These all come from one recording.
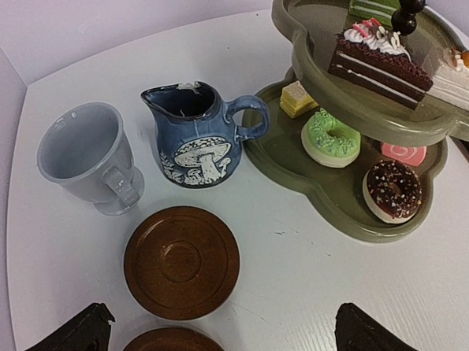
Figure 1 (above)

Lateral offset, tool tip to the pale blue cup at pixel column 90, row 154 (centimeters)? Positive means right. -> -13.4
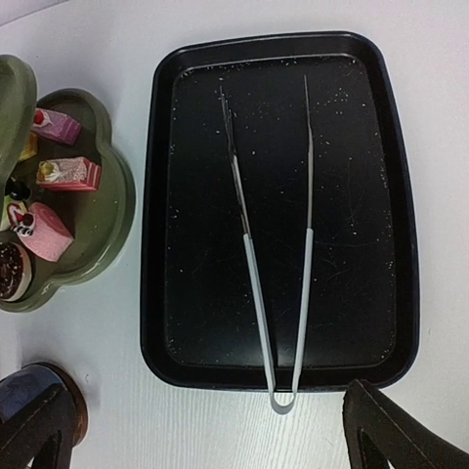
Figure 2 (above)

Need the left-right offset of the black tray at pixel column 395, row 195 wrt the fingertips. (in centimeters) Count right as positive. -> +16.7
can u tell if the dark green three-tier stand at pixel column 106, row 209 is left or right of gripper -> left
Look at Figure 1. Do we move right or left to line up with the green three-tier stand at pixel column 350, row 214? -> right
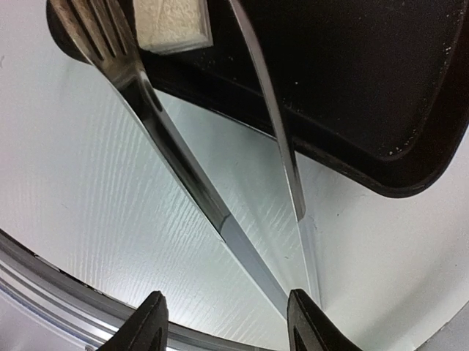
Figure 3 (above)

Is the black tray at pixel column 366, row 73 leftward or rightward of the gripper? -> right
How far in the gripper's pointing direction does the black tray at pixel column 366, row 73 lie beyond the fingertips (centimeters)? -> 6.7
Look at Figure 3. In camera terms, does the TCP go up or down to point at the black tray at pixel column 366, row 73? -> up
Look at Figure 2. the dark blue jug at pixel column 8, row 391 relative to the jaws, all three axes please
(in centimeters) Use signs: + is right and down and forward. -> -19.7, +16.5, +10.9
